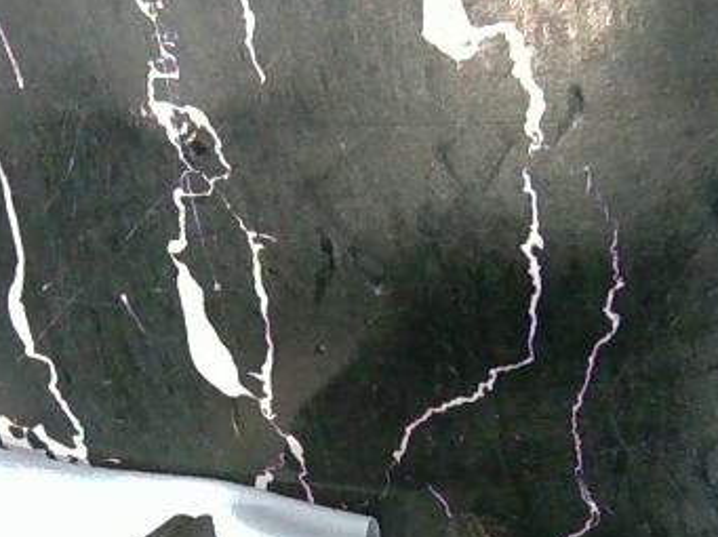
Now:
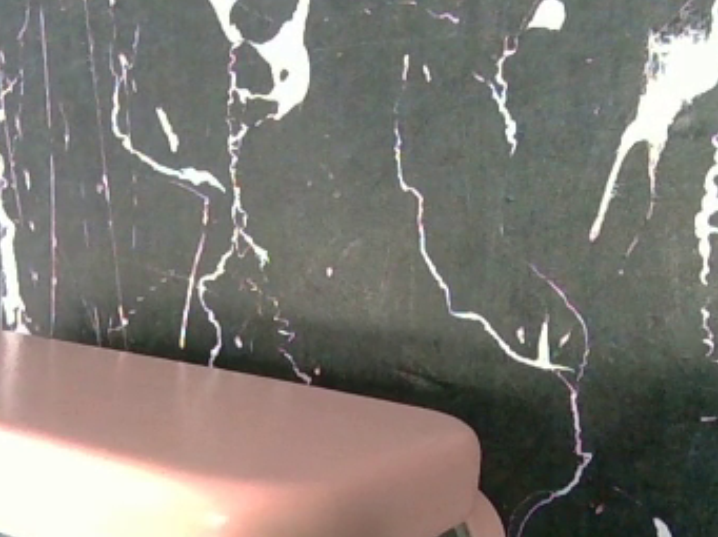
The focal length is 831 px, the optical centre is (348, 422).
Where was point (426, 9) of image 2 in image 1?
out of view
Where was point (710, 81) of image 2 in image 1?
out of view
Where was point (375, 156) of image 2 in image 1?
out of view
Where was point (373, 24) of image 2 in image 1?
out of view
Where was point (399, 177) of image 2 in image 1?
out of view
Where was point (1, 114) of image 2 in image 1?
out of view
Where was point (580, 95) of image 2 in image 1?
out of view
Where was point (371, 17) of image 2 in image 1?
out of view
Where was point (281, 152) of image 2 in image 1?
out of view
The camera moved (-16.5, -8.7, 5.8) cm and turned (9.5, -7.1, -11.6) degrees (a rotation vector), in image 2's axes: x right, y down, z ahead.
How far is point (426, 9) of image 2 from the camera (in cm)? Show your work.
Match in image 1: out of view, so can't triangulate
Depth by eye ≈ 15.4 cm
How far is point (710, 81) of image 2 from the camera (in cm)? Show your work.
Match in image 1: out of view, so can't triangulate
Depth by eye ≈ 13.2 cm
